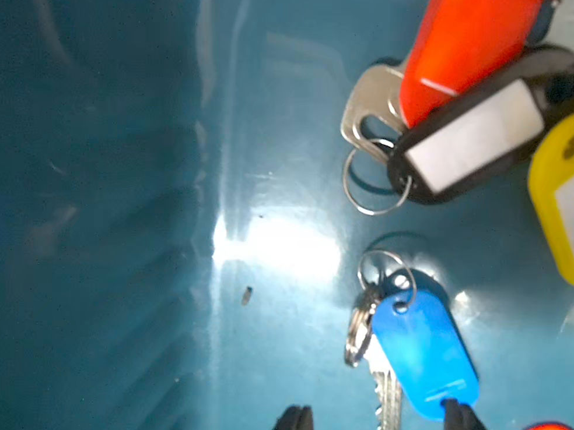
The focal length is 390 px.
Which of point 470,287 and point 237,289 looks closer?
point 470,287

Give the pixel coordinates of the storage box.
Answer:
(69, 157)

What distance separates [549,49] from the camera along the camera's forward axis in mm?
71

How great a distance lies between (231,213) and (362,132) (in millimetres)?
43

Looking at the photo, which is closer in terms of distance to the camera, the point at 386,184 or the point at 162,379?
the point at 386,184

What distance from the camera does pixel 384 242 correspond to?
10.5cm

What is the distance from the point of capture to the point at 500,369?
109 mm

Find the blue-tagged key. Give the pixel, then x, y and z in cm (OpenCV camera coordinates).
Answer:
(424, 354), at (4.0, 3.8, 11.0)

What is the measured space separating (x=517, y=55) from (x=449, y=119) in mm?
19

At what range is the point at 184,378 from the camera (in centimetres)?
13.1

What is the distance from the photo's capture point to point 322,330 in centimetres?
12.2

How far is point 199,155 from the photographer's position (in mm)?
108

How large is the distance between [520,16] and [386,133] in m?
0.037

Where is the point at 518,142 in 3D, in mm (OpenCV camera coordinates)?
(51, -15, 77)

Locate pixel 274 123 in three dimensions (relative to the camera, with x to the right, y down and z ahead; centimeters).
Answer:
(-0.2, -2.2, 10.3)

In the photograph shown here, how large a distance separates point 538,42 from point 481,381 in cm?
9.2

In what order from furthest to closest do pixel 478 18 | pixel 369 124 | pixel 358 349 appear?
pixel 358 349
pixel 369 124
pixel 478 18

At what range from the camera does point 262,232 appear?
11.5cm

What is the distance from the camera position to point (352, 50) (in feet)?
0.293
